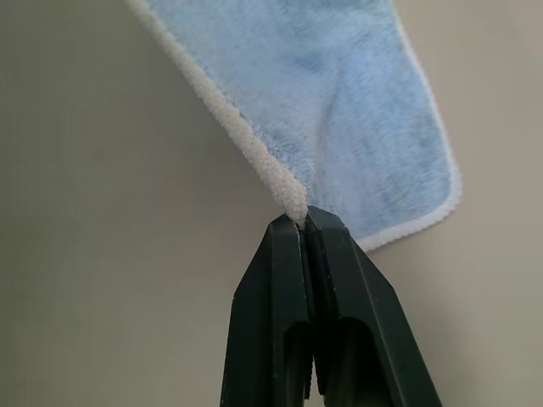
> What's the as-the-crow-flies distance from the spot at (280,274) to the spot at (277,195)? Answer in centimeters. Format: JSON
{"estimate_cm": 2.9}
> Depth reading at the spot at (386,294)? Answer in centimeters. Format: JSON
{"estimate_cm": 6.5}
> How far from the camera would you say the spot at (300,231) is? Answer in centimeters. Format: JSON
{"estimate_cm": 8.3}
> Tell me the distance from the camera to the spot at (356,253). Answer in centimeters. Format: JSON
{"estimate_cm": 7.0}
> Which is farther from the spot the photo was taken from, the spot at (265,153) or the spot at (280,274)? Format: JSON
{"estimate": "spot at (265,153)"}
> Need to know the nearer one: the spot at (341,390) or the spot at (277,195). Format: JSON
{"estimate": "spot at (341,390)"}
